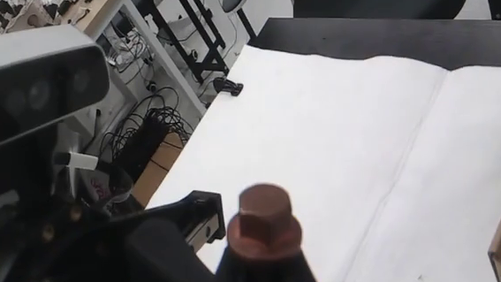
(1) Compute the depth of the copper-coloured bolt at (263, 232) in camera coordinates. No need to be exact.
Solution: ~11 cm.
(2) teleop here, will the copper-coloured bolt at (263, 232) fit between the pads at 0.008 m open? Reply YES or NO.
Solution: NO.
